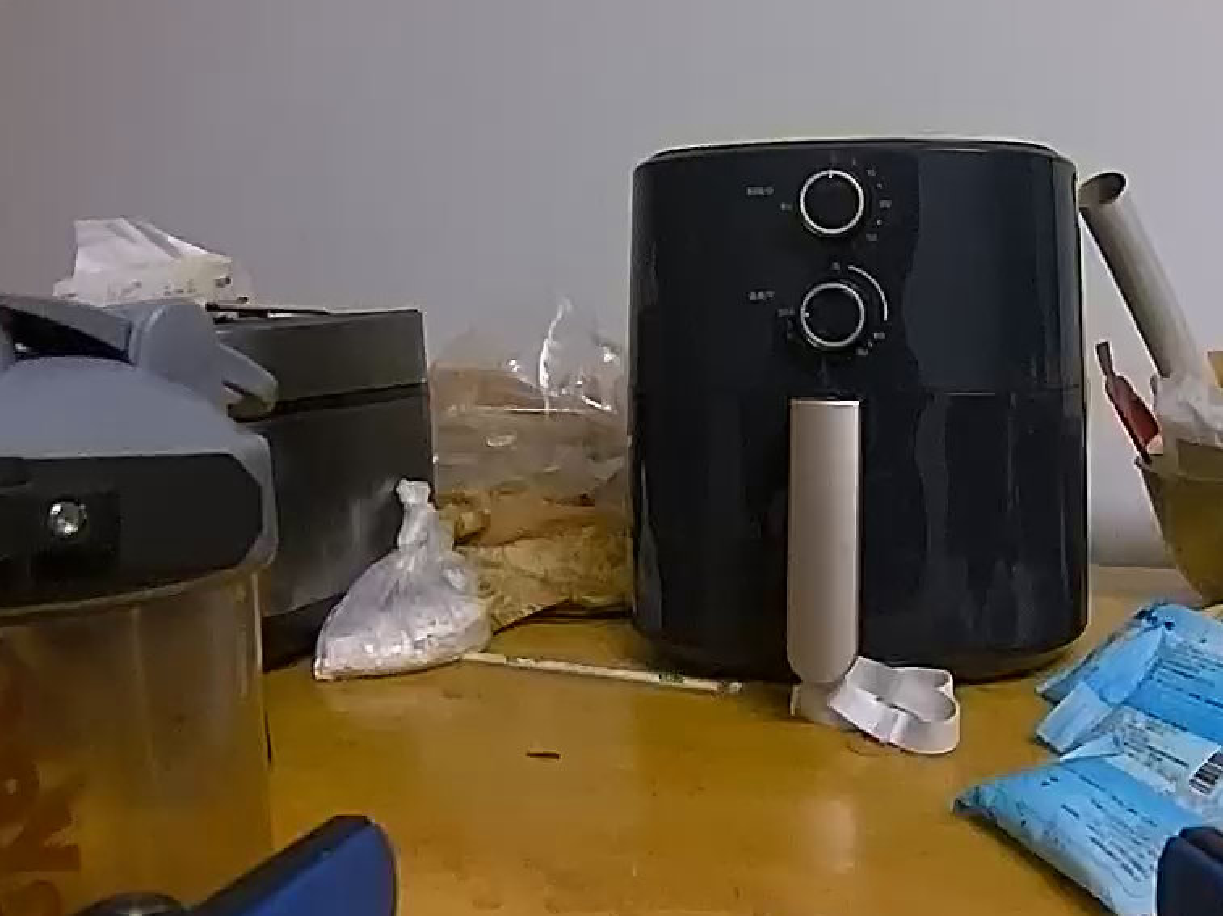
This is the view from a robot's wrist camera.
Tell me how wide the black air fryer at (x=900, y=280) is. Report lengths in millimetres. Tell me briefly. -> Around 251 mm, I'd say.
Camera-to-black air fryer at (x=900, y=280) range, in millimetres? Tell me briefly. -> Depth: 598 mm.
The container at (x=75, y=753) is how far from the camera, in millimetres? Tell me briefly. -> Somewhere near 177 mm.
